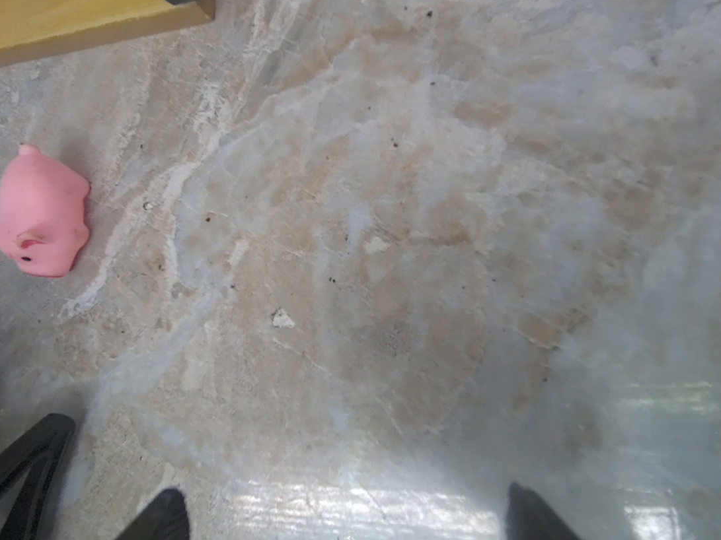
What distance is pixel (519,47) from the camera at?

roughly 0.136 metres

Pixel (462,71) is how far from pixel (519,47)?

roughly 0.018 metres

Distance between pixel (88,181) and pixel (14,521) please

roughly 0.134 metres

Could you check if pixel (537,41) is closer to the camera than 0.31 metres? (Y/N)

Y

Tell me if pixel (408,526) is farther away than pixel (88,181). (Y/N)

N

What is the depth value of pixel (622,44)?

roughly 0.127 metres

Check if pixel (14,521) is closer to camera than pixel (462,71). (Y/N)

N

